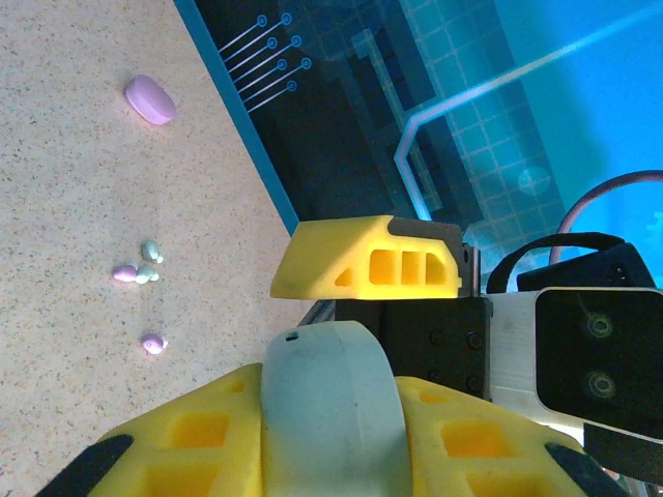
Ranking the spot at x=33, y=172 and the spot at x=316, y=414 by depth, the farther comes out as the spot at x=33, y=172.
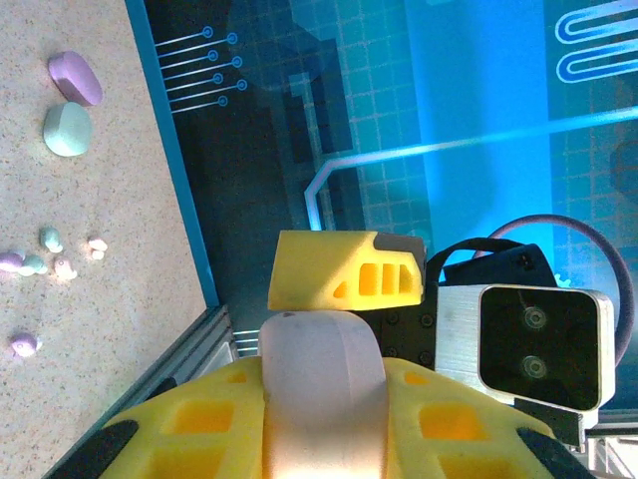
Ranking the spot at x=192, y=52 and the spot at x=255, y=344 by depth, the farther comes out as the spot at x=255, y=344.
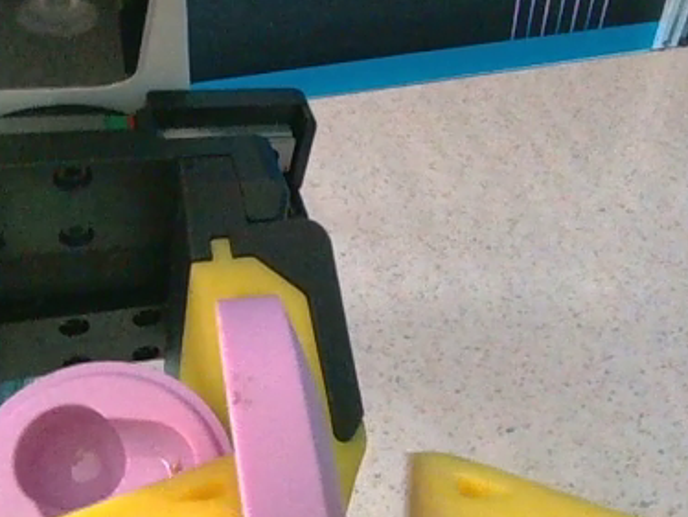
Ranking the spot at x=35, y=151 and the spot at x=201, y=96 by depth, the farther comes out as the spot at x=201, y=96.
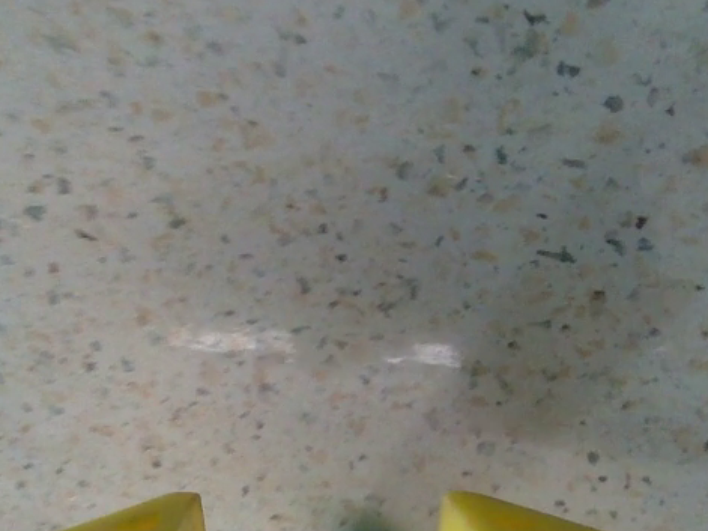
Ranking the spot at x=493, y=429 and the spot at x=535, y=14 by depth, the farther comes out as the spot at x=493, y=429.
